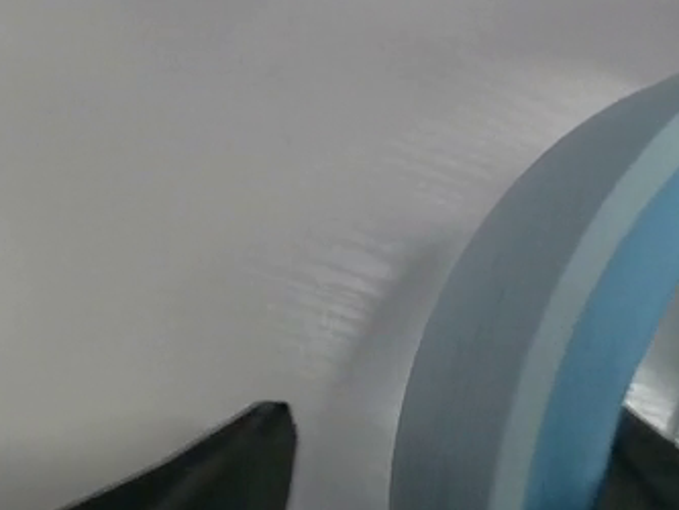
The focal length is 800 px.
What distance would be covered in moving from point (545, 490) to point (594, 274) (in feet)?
0.102

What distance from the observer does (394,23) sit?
0.208 meters

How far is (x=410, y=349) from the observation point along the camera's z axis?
19.1 centimetres

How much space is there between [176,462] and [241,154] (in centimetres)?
9.7

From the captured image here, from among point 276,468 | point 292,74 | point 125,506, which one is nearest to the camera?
point 125,506

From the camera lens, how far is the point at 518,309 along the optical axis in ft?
0.375

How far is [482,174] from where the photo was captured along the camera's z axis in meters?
0.203

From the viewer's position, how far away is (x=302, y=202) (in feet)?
0.641

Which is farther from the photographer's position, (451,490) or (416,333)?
(416,333)

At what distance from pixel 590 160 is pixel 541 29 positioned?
103 mm

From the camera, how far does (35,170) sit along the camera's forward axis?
0.189m

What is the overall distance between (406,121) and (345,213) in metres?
0.029

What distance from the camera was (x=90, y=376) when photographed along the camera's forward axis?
18.1 cm

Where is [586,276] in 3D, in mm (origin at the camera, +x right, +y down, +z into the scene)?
(35, 3, 109)

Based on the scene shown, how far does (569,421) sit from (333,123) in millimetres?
113

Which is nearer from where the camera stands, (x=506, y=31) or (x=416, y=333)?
(x=416, y=333)

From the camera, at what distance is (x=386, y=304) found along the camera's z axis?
0.193 m

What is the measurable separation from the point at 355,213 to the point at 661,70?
0.097 m

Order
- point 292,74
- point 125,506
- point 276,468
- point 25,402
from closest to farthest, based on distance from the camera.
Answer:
point 125,506
point 276,468
point 25,402
point 292,74

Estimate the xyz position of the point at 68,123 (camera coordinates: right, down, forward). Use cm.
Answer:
(-5.9, -2.9, 19.2)

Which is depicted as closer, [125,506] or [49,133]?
[125,506]

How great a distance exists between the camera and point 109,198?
0.622ft

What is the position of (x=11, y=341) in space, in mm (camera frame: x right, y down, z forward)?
(-69, 19, 180)
